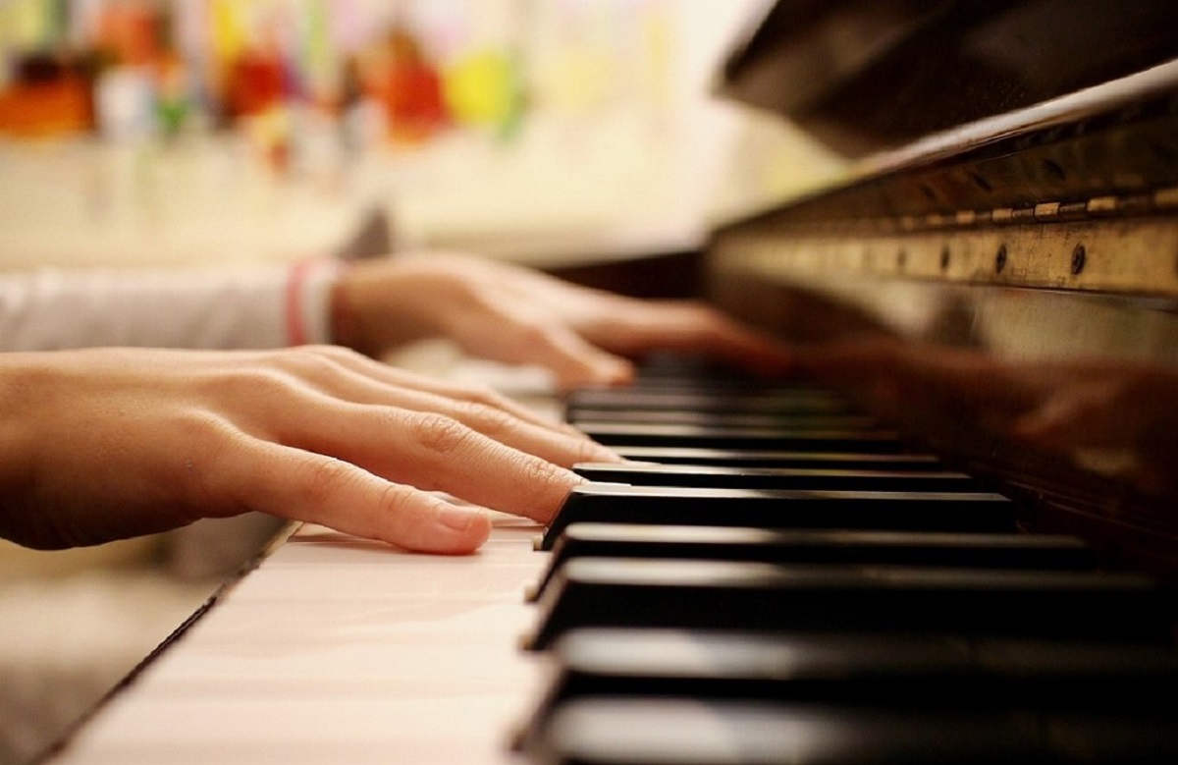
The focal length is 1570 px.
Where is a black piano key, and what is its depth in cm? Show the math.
Position in the image: (812, 547)
Edges: (553, 547), (1095, 552)
Apparent size = sqrt((1095 - 553)**2 + (552 - 547)**2) = 542 px
Physical size ~ 9.3 cm
Depth = focal length * physical size / apparent size = 1570 * 9.3 / 542 = 26.9 cm
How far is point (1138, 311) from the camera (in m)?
0.27
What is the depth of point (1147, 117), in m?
0.26
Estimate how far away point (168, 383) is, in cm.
31.2
